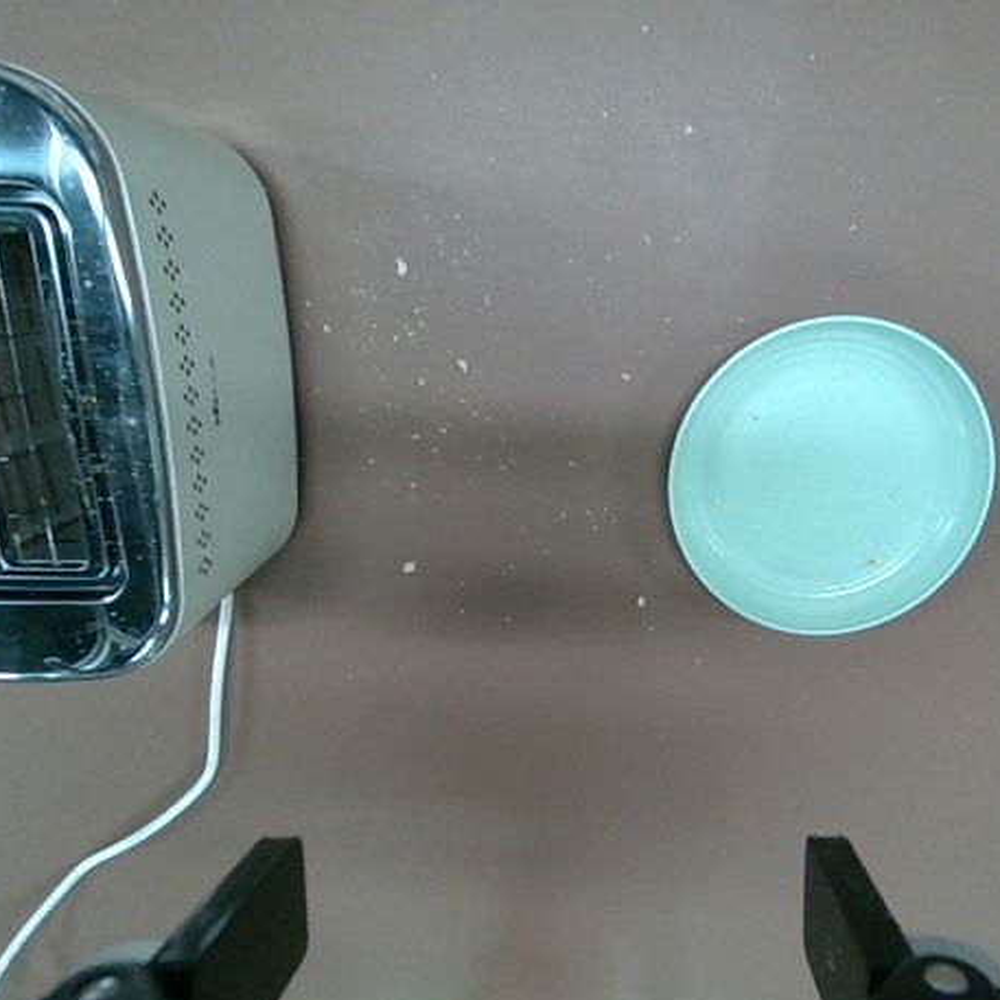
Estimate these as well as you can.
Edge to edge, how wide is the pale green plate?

201 mm

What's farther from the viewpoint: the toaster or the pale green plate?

the pale green plate

